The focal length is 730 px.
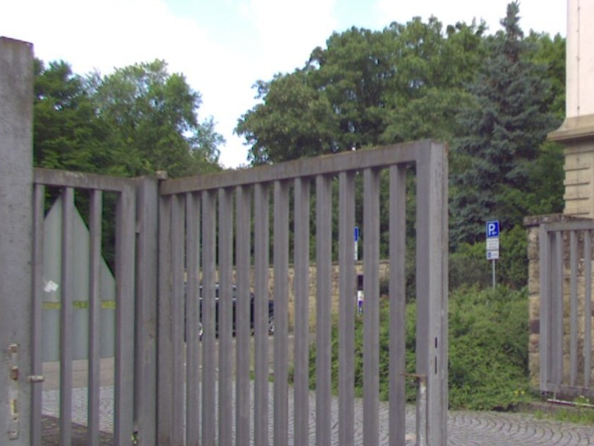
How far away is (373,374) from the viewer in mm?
10818

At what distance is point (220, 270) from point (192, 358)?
0.72 metres

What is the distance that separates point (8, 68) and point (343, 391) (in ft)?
30.6

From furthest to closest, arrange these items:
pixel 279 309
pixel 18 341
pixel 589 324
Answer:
pixel 18 341
pixel 589 324
pixel 279 309

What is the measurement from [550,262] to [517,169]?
411cm

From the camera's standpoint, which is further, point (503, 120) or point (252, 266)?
point (503, 120)

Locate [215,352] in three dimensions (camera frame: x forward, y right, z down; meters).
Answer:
(5.19, -0.55, 0.87)

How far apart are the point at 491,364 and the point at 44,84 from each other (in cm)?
839

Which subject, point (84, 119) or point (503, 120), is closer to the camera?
point (503, 120)

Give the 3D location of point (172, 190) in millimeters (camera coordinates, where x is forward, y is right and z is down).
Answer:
(5488, -872, -215)

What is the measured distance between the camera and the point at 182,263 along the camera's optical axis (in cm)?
557

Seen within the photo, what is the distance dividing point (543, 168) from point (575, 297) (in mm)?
13851

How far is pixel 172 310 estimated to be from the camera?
17.8 feet

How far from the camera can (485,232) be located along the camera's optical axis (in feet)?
77.1

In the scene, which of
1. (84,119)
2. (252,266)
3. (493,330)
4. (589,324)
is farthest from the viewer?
(84,119)

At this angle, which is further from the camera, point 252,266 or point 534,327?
point 534,327

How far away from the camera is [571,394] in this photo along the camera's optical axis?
8563 mm

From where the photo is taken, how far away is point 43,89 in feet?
8.19

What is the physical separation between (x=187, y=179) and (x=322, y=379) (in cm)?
675

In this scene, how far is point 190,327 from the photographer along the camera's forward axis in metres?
5.28

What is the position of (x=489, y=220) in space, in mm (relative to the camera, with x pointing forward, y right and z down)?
(22898, 6158, -93)

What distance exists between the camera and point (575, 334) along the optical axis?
9.24 meters

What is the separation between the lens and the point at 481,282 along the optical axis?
2022cm
